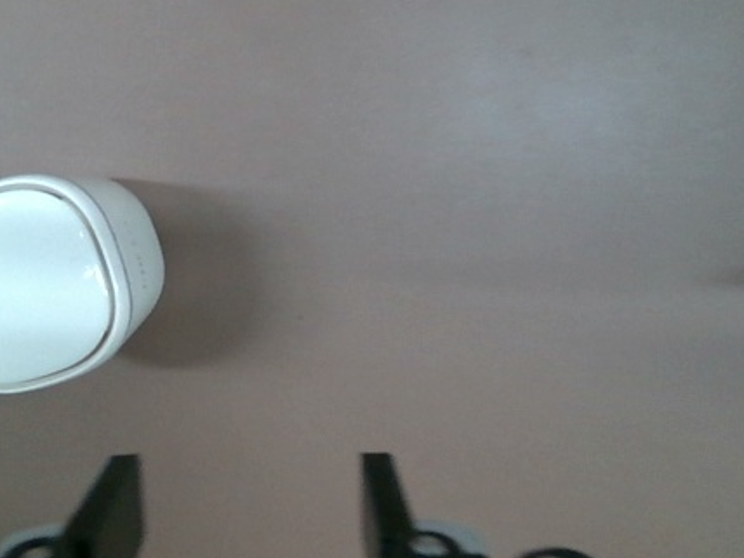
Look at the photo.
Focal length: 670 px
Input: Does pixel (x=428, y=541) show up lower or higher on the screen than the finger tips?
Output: Lower
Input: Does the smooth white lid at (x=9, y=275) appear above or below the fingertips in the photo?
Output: Above
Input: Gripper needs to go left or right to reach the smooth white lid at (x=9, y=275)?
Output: left
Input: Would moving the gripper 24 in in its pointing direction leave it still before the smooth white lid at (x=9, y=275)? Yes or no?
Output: No
